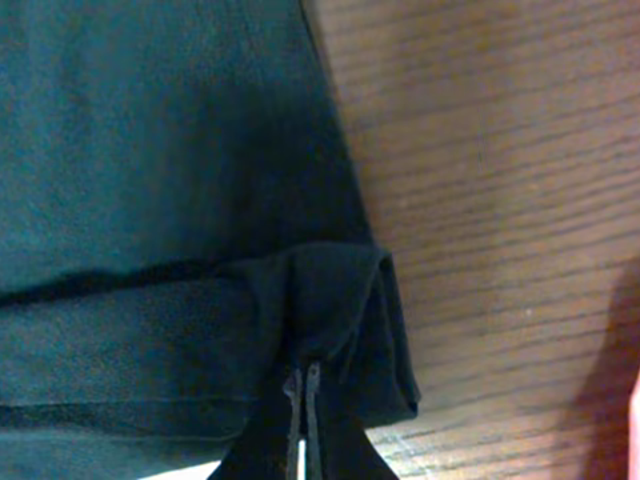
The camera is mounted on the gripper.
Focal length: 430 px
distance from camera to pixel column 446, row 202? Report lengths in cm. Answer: It's 10.4cm away.
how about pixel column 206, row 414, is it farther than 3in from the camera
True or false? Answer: True.
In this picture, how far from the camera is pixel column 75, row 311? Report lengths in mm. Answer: Roughly 106mm from the viewpoint.
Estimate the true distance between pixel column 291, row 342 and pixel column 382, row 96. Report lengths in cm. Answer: They're about 6.2cm apart.
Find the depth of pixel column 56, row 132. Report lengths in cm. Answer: Looks like 10.2cm.
